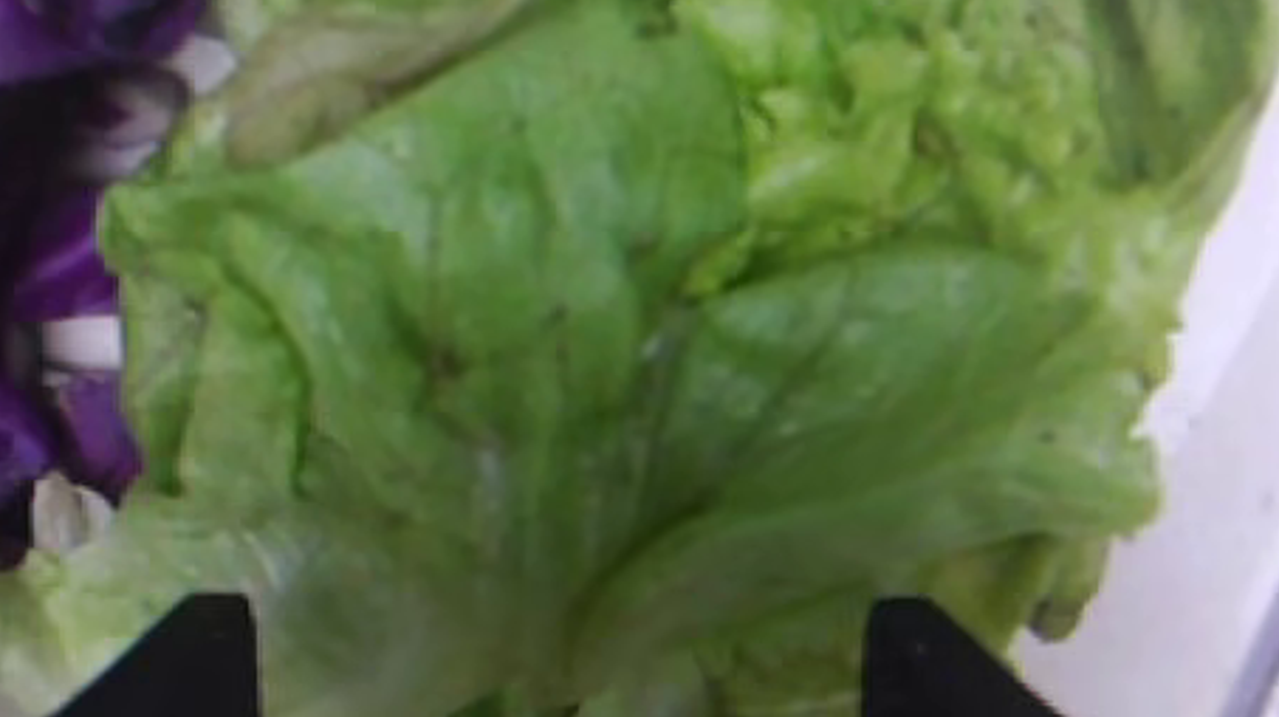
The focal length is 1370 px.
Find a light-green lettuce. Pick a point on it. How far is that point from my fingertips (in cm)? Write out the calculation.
Where the fingertips would meet: at (561, 705), depth ≈ 11.9 cm
Light-green lettuce: at (642, 340), depth ≈ 12.3 cm
Forward = object depth - fingertip depth = 12.3 - 11.9 = 0.4 cm
Right of the fingertips ≈ 0.7 cm
Down from the fingertips ≈ -3.2 cm
Total distance = √(forward² + right² + down²) = √(0.4² + 0.7² + (-3.2)²) = 3.3 cm
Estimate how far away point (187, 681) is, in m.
0.10
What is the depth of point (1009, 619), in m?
0.13
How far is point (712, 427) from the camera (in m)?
0.13
